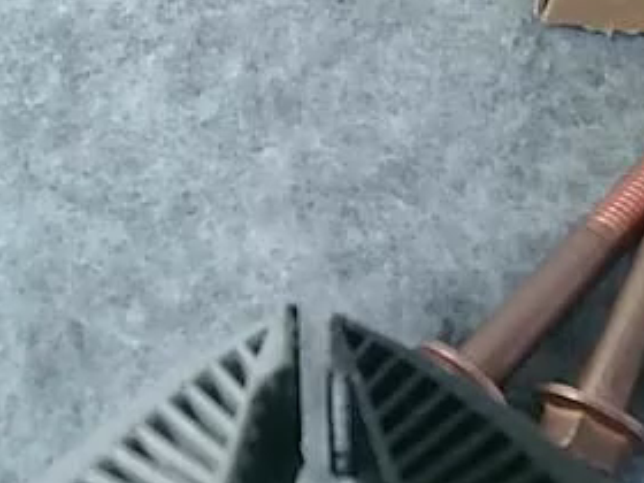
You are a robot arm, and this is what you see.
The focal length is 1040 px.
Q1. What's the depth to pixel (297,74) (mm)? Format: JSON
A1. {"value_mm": 202}

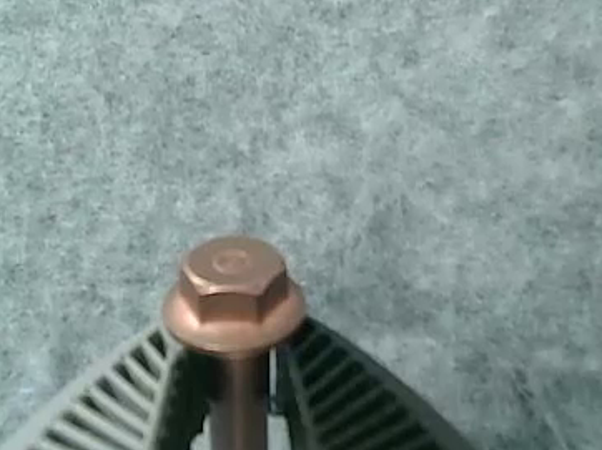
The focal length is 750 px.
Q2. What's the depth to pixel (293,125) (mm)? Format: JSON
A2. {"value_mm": 184}

